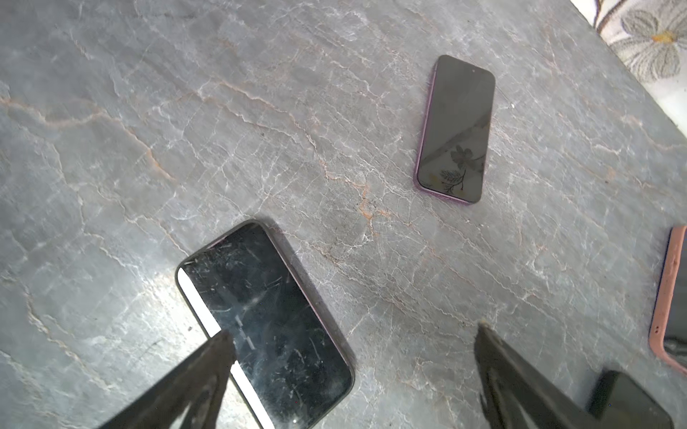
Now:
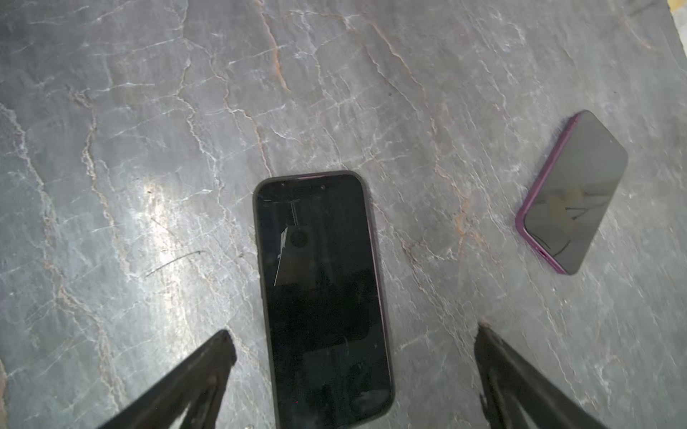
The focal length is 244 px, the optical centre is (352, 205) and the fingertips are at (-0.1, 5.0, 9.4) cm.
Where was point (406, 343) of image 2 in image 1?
[354, 326]
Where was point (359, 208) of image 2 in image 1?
[267, 245]
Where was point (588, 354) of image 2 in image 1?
[517, 257]
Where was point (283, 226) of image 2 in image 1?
[210, 291]
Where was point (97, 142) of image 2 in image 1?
[36, 302]
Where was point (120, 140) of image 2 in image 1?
[53, 292]
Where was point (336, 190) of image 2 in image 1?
[242, 240]
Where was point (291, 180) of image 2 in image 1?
[201, 253]
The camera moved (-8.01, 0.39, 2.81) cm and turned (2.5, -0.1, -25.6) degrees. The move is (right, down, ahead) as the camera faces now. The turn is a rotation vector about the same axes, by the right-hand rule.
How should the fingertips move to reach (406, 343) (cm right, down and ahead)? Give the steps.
Same point in image 1: (354, 326)
Lens distortion: small
Corrected for the turn = (354, 326) rotated by (-2.5, 0.1, 25.6) degrees = (298, 328)
Shift in x = 298 - 406 = -108 px
Pixels from centre = 298 - 352 = -54 px
Depth = (focal length · move right - pixels from centre · move ahead) / shift = (244 · (-8.01) - (-54) · 2.81) / (-108) = (-1954.44 - (-151.74)) / (-108) = -1802.7 / (-108) = 16.7 cm
Right of the camera ≈ 3.7 cm
Down from the camera ≈ 8.8 cm
Offset = (right, down, depth) - fingertips = (3.7, 8.8, 16.7) - (-0.1, 5.0, 9.4) = (3.8, 3.8, 7.3) cm
Between the fingers? no
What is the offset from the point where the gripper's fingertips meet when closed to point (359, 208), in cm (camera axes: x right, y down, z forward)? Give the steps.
Same point in image 1: (267, 245)
Lens distortion: small
Corrected for the turn = (267, 245) rotated by (-2.5, 0.1, 25.6) degrees = (256, 215)
Shift in x = 256 - 359 = -103 px
Pixels from centre = 256 - 352 = -96 px
Depth = (focal length · move right - pixels from centre · move ahead) / shift = (244 · (-8.01) - (-96) · 2.81) / (-103) = (-1954.44 - (-269.76)) / (-103) = -1684.68 / (-103) = 16.4 cm
Right of the camera = (x - centre x) · depth / focal length = (359 - 352) · 16.4 / 244 = 0.5 cm
Down from the camera = (y - centre y) · depth / focal length = (208 - 205) · 16.4 / 244 = 0.2 cm
Offset = (right, down, depth) - fingertips = (0.5, 0.2, 16.4) - (-0.1, 5.0, 9.4) = (0.6, -4.8, 7.0) cm
Between the fingers? no
